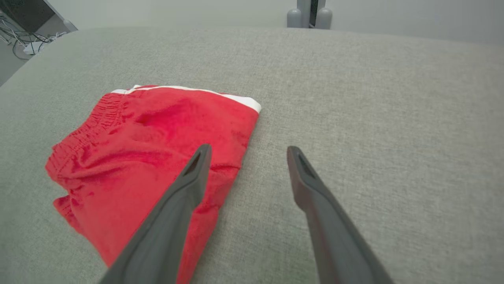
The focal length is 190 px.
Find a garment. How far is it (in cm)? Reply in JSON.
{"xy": [134, 157], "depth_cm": 14.5}
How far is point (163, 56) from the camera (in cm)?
28.3
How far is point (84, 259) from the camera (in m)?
0.157
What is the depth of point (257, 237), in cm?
14.0
